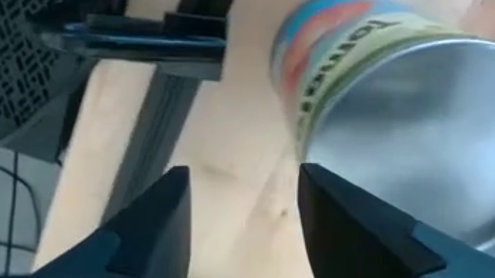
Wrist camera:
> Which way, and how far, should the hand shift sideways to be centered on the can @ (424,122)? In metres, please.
Around 0.043 metres to the right.
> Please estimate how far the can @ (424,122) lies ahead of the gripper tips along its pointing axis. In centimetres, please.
Around 0.5 centimetres forward.
